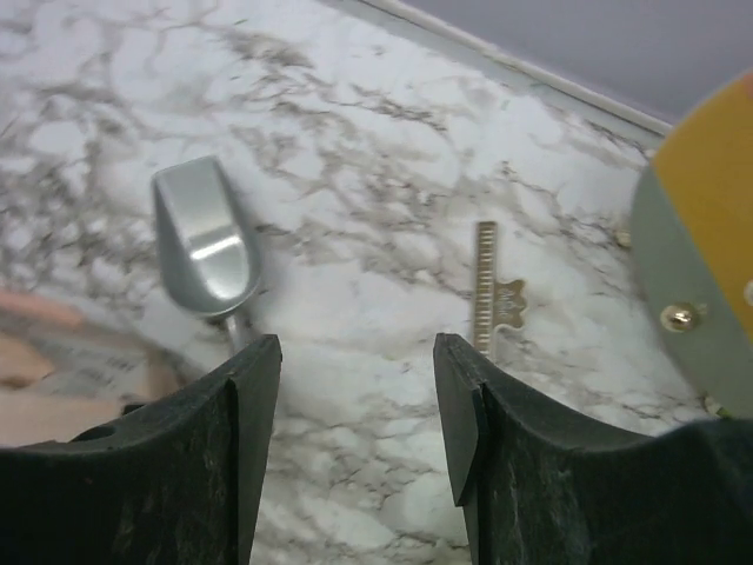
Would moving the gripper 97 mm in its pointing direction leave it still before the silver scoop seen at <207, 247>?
yes
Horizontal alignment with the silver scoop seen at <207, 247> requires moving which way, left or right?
left
